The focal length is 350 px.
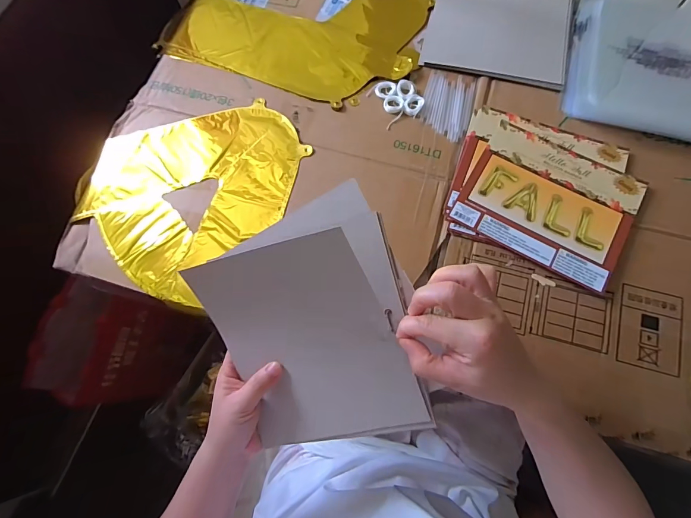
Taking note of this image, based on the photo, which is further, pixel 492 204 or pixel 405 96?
pixel 405 96

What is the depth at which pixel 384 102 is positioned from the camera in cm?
49.7

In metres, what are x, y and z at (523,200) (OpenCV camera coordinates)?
(0.224, -0.074, 0.442)

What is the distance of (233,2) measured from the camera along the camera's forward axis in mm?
578

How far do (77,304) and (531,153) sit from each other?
3.539 ft

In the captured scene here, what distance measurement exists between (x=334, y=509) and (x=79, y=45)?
107.7cm

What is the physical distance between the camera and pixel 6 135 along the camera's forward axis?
28.95 inches

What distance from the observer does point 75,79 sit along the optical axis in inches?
32.92

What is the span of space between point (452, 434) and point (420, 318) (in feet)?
1.179

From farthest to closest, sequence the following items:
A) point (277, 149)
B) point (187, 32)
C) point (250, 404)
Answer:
point (187, 32) → point (277, 149) → point (250, 404)

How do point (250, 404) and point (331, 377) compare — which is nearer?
point (250, 404)

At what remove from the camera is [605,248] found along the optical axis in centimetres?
42.0

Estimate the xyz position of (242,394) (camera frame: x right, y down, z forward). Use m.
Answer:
(-0.093, 0.123, 0.319)

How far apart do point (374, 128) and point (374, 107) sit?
3.4cm

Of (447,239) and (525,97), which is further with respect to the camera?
(525,97)

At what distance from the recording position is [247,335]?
37.6 centimetres

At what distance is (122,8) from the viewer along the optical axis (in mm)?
842

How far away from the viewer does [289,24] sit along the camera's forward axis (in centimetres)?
55.2

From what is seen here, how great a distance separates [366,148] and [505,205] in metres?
0.194

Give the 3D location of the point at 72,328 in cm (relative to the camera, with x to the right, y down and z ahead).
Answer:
(-70.8, 18.1, 91.1)

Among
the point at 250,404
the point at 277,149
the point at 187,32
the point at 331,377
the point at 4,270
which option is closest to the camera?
the point at 250,404

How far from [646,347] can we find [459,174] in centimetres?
29.2

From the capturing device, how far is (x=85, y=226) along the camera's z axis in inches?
18.95
